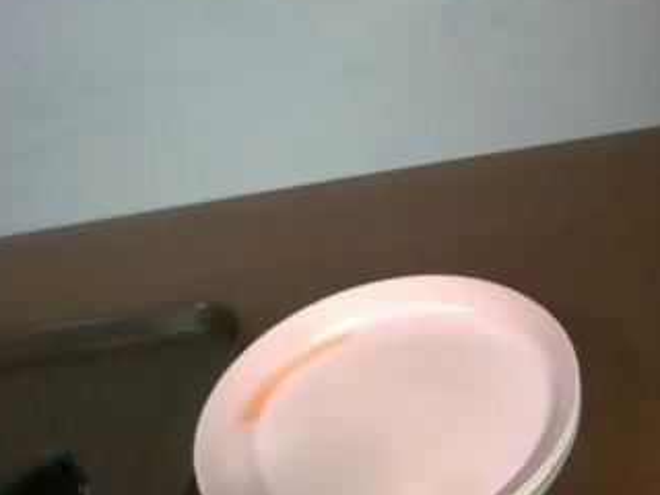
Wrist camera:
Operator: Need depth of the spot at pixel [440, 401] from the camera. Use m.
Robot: roughly 0.34 m
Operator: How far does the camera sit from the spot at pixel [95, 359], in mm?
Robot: roughly 474 mm
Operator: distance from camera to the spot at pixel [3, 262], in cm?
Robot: roughly 67 cm
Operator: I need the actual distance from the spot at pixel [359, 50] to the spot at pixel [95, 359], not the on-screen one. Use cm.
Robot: roughly 33 cm
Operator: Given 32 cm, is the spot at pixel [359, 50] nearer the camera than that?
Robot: nope
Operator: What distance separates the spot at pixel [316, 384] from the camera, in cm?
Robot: roughly 38 cm
